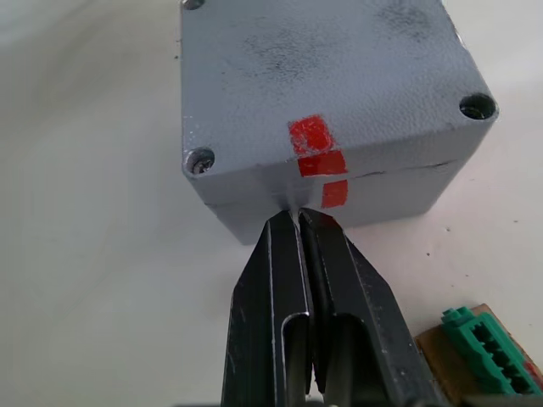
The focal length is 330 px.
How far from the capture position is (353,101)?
0.085 meters

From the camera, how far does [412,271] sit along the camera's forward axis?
0.436 ft

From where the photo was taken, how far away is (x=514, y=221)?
0.133 m

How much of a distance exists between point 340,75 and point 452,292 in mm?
96

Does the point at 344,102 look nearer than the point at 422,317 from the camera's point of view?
Yes

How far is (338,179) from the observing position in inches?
3.68

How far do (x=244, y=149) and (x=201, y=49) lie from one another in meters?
0.041

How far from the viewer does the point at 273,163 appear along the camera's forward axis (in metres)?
0.082

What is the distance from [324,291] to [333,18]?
0.263 feet

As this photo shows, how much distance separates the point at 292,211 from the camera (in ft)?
0.342

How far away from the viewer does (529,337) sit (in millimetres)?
118

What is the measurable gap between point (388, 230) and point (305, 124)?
75 millimetres

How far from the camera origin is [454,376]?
0.111 m

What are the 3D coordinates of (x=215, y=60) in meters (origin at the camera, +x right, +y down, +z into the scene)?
(-0.017, -0.042, 0.099)

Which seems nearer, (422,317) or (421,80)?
(421,80)

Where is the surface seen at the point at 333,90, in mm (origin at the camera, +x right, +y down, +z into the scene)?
(16, -29, 87)

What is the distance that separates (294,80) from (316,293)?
5.8 centimetres

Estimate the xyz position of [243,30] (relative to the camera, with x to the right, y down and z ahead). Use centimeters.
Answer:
(-0.9, -5.3, 10.2)

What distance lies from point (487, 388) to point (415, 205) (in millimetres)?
64

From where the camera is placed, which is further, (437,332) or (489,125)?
(437,332)

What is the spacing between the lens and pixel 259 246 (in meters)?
0.079
